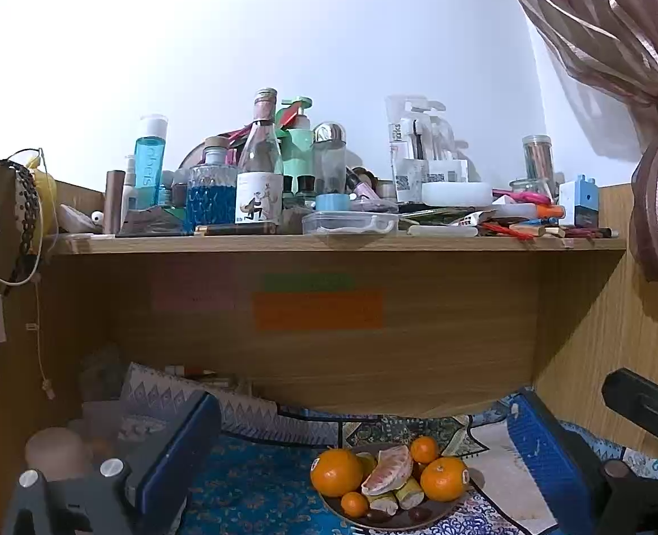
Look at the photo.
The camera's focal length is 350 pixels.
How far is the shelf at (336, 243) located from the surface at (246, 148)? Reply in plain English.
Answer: The distance is about 14.9 cm.
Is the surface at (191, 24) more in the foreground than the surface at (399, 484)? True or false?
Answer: False.
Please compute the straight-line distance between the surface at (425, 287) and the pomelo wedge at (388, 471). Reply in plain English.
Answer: Close to 30.3 cm.
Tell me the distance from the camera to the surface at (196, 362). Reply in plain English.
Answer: I'd say 53.1 cm.
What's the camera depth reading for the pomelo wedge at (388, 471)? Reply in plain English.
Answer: 36.5 cm from the camera.
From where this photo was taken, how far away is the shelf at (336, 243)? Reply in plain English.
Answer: The depth is 32.3 cm.
